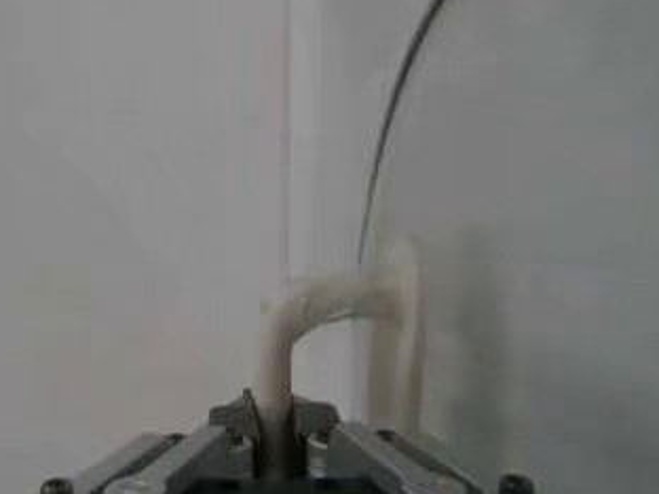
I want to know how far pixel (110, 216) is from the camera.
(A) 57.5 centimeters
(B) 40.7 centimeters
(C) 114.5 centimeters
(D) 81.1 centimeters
A
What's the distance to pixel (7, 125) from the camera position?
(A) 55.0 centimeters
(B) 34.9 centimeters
A
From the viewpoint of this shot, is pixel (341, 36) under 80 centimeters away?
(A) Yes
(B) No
A
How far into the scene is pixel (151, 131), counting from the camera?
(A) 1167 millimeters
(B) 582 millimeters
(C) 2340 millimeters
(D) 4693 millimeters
B
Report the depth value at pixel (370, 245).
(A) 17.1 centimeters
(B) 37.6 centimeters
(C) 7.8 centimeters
B
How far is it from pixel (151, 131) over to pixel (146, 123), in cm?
0.8 centimeters.
